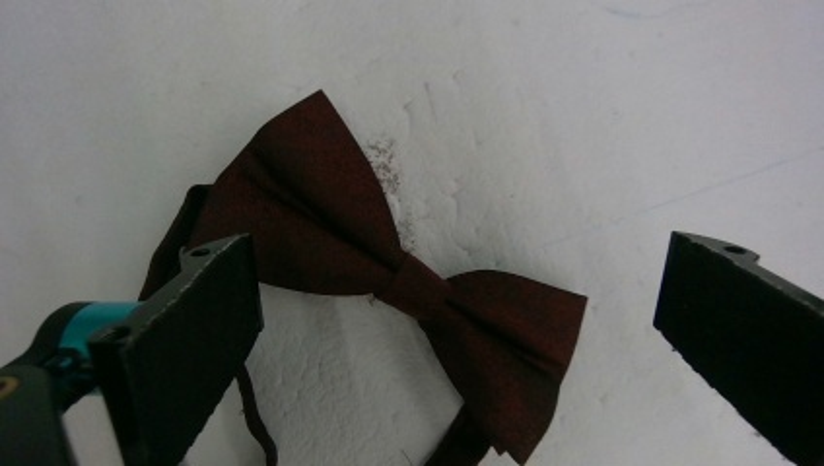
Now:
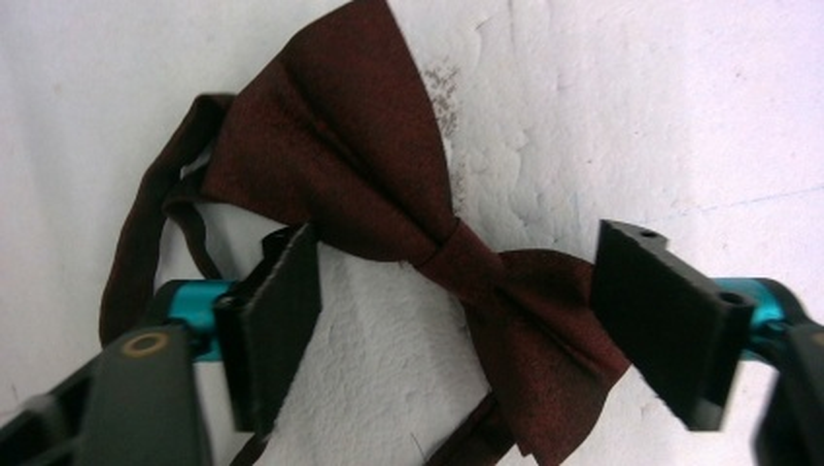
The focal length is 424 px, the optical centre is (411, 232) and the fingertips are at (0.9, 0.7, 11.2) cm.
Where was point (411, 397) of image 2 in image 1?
[396, 417]
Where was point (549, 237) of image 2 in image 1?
[491, 262]
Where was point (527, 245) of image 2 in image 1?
[472, 269]
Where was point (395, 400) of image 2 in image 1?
[383, 422]
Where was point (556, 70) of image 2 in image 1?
[472, 130]
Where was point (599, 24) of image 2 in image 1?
[499, 91]
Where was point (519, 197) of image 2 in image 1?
[460, 232]
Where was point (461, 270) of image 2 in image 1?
[415, 289]
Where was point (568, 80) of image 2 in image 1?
[483, 136]
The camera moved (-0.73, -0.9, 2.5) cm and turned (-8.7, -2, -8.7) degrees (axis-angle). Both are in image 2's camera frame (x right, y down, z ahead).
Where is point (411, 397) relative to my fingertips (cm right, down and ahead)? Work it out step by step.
Match in image 1: (396, 417)
Lens distortion: small
Without the rotation = (396, 417) rotated by (8.7, 2, 8.7) degrees = (390, 342)
Disparity in y = 342 - 397 = -55 px
Pixels from centre = 342 - 232 = 110 px
Depth = (focal length × move down - pixels from centre × move ahead) / disparity = (424 × (-0.9) - 110 × 2.5) / (-55) = (-381.6 - 275) / (-55) = -656.6 / (-55) = 11.9 cm
Right of the camera = (x - centre x) × depth / focal length = (411 - 411) × 11.9 / 424 = 0.0 cm
Down from the camera = (y - centre y) × depth / focal length = (397 - 232) × 11.9 / 424 = 4.6 cm
Offset = (right, down, depth) - fingertips = (0.0, 4.6, 11.9) - (0.9, 0.7, 11.2) = (-0.9, 3.9, 0.7) cm
Would closing now pinch that exact spot? no
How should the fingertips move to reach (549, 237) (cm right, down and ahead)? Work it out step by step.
Match in image 1: (491, 262)
Lens distortion: small
Without the rotation = (491, 262) rotated by (8.7, 2, 8.7) degrees = (506, 211)
Disparity in x = 506 - 549 = -43 px
Pixels from centre = 506 - 411 = 95 px
Depth = (focal length × move right - pixels from centre × move ahead) / disparity = (424 × (-0.73) - 95 × 2.5) / (-43) = (-309.52 - 237.5) / (-43) = -547.02 / (-43) = 12.7 cm
Right of the camera = (x - centre x) × depth / focal length = (549 - 411) × 12.7 / 424 = 4.1 cm
Down from the camera = (y - centre y) × depth / focal length = (237 - 232) × 12.7 / 424 = 0.1 cm
Offset = (right, down, depth) - fingertips = (4.1, 0.1, 12.7) - (0.9, 0.7, 11.2) = (3.2, -0.6, 1.5) cm
Would closing now pinch that exact spot? no
